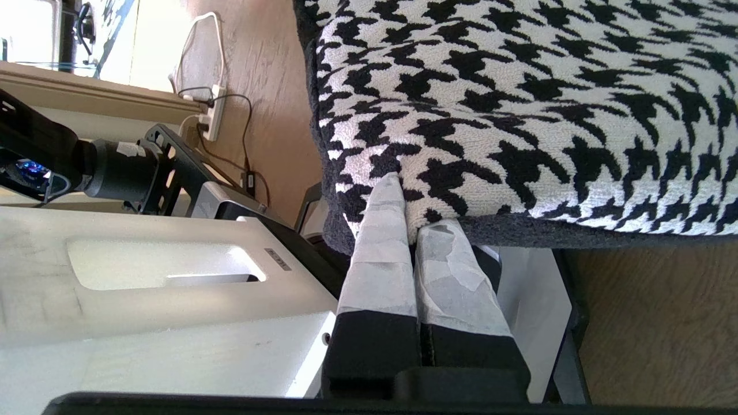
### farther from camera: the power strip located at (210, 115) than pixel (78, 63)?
No

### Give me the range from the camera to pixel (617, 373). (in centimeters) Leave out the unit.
63.2

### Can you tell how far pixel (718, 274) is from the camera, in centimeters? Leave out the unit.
54.7

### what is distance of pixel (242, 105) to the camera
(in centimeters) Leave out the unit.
136.9

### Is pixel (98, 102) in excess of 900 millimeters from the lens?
Yes

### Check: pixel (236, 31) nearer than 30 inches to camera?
No

